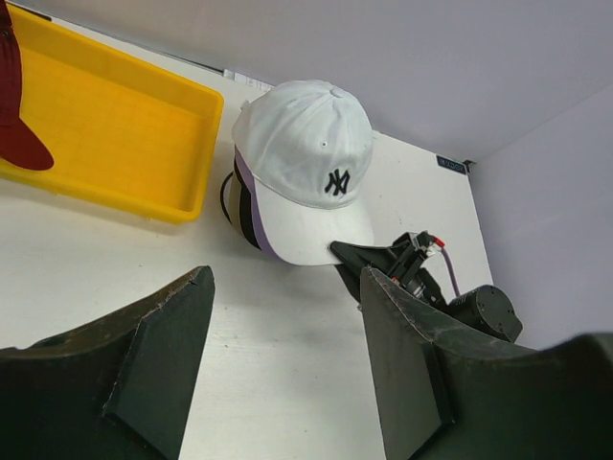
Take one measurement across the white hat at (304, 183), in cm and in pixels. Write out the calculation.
Physical size ≈ 23.1 cm
Opposite edges: (299, 82), (309, 265)
Size in pixels = √((309 - 299)² + (265 - 82)²) = 183 px
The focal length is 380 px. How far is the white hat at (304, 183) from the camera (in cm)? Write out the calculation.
Depth = focal length × physical size / size in pixels = 380 × 23.1 / 183 = 48.0 cm
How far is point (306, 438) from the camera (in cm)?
55.9
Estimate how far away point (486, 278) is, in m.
0.903
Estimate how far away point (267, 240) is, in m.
0.477
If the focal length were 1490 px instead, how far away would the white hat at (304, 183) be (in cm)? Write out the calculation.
Depth = focal length × physical size / size in pixels = 1490 × 23.1 / 183 = 188.1 cm
